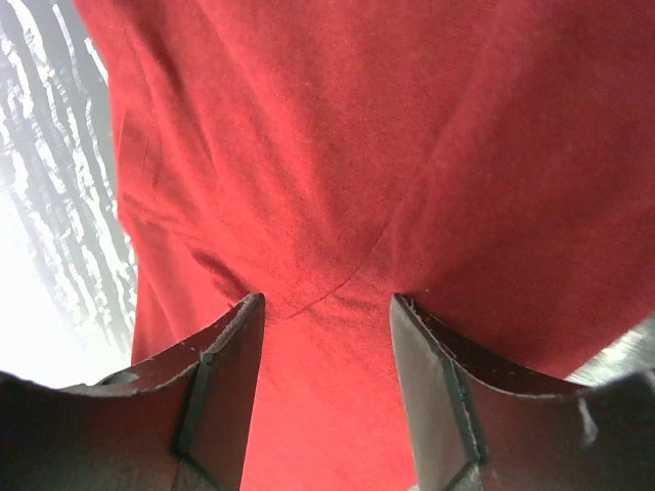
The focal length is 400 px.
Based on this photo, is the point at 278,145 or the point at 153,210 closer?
the point at 278,145

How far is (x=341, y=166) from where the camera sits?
137 millimetres

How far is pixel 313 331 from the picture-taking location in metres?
0.180

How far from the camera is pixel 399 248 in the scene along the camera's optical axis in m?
0.138

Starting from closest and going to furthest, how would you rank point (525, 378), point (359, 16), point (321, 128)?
point (525, 378), point (359, 16), point (321, 128)

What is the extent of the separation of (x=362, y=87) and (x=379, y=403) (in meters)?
0.133

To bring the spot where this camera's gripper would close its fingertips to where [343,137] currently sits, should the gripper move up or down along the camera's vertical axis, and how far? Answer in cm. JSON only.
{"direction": "up", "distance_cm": 5.7}

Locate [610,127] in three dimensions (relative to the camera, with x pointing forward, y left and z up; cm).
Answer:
(9.2, -6.5, 2.9)

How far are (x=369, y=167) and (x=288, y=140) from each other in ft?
0.109

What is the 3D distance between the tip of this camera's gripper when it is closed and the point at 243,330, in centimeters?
4.4

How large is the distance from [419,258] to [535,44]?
6.8cm

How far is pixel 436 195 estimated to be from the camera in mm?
122

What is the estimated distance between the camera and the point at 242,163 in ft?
0.540

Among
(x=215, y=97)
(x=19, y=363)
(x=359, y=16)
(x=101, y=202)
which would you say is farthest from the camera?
(x=19, y=363)

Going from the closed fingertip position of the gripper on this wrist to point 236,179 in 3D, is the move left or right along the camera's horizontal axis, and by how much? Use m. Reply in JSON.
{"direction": "left", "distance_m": 0.038}

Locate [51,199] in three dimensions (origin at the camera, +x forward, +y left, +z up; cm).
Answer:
(36.5, 25.8, 4.6)

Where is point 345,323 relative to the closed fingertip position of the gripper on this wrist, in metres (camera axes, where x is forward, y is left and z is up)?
(0.017, -0.007, -0.011)

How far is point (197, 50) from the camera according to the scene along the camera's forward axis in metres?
0.161

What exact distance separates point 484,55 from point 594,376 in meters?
0.098

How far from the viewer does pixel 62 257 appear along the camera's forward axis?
41.9 centimetres

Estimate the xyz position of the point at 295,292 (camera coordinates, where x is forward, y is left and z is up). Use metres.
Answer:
(0.175, 0.016, -0.018)

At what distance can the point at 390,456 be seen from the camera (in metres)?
0.194

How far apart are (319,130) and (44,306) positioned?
2.062 ft

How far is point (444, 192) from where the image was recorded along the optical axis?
0.120m

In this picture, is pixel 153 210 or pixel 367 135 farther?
pixel 153 210

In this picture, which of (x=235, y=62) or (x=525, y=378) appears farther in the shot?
(x=235, y=62)

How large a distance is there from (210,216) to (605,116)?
0.518 feet
